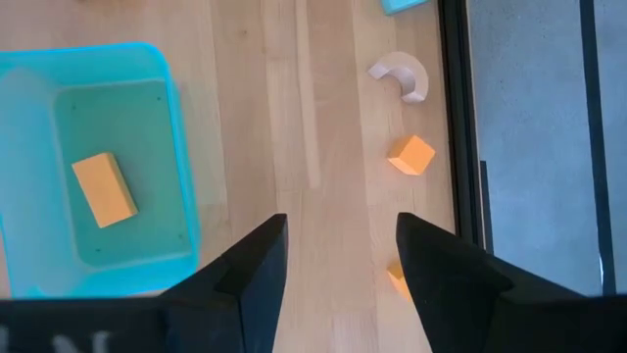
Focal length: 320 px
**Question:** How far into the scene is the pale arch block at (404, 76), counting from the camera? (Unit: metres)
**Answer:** Approximately 0.325 metres.

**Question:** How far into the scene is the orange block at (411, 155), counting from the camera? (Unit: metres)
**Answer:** Approximately 0.314 metres.

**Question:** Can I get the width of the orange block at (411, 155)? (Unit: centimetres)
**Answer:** Approximately 4.0 centimetres.

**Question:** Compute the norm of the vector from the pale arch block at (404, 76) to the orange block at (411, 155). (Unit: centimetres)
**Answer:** Approximately 8.2 centimetres.

